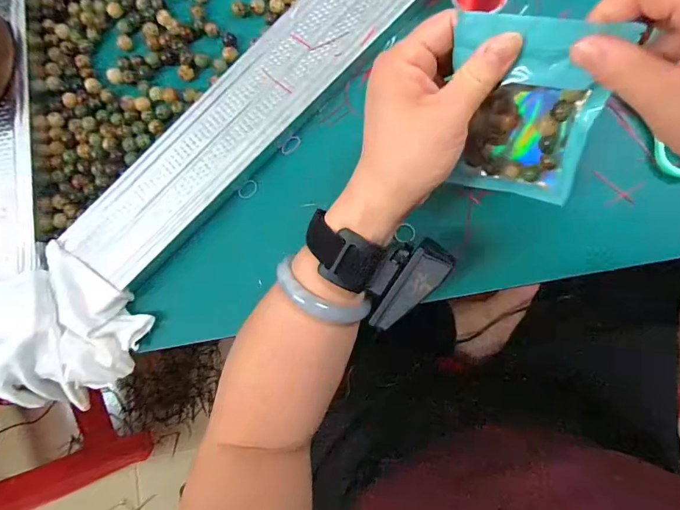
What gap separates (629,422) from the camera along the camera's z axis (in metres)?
0.462

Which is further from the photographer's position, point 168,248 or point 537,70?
point 168,248

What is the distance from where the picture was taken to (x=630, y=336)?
47.1 centimetres

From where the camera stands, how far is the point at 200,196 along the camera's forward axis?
0.335 meters

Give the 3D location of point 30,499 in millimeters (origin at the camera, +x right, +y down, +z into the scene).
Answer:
(-724, 572, 995)

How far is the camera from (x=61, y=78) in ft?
1.239

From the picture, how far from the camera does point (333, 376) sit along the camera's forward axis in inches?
12.15

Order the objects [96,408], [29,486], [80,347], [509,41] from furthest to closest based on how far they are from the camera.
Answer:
[96,408] > [29,486] > [80,347] > [509,41]

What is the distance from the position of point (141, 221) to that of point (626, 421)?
556 millimetres

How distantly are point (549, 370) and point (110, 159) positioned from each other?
535 millimetres

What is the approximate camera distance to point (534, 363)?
51.3 cm

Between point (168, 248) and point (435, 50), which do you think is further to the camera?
point (168, 248)

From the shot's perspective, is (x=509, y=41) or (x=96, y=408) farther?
(x=96, y=408)

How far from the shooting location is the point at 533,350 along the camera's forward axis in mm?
515

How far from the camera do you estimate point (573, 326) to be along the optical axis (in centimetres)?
49.8

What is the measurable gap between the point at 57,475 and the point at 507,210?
1.240m

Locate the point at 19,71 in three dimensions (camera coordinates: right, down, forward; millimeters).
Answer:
(-276, -159, 367)

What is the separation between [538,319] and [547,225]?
0.239 meters

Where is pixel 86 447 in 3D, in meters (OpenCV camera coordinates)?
(-0.658, 0.502, 1.100)

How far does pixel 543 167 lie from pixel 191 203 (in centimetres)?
26.1

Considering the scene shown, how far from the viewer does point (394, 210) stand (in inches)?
9.60

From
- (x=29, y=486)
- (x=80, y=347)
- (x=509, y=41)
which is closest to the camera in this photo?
(x=509, y=41)

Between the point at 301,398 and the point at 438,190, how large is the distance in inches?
7.46
